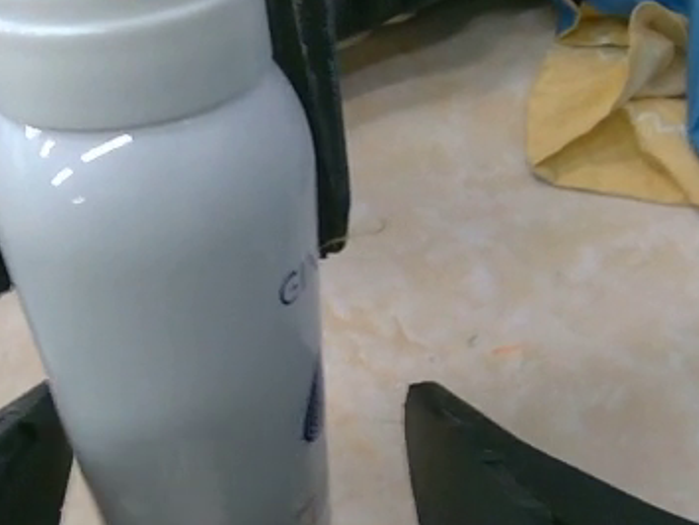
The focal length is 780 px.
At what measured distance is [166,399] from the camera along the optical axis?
0.094m

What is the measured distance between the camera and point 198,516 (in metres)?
0.107

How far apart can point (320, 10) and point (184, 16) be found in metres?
0.038

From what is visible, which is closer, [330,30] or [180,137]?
[180,137]

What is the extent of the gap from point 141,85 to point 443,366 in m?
0.354

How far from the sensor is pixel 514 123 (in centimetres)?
50.4

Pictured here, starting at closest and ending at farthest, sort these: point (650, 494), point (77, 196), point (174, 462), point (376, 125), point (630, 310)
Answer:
point (77, 196) < point (174, 462) < point (650, 494) < point (630, 310) < point (376, 125)

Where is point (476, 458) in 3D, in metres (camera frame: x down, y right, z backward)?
(0.026, 0.017, -0.104)

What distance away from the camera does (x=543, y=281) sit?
43.8cm

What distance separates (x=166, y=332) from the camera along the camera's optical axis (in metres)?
0.088

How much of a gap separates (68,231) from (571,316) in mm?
374

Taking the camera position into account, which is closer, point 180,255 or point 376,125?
point 180,255

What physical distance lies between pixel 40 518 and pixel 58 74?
0.073m

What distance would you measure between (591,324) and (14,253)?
0.373 metres

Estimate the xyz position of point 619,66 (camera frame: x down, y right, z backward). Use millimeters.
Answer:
(-116, 158, -482)

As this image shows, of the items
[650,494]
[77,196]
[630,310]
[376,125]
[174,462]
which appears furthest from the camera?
[376,125]

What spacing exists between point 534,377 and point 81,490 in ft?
0.807

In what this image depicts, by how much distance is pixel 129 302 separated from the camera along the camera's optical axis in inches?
3.36

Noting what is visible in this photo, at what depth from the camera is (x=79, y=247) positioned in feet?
0.266

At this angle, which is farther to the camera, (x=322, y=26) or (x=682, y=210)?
(x=682, y=210)

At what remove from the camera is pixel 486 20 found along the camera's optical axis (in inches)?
22.09

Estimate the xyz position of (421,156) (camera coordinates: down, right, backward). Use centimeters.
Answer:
(-6.6, 4.4, -49.9)

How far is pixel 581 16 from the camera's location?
1.704ft
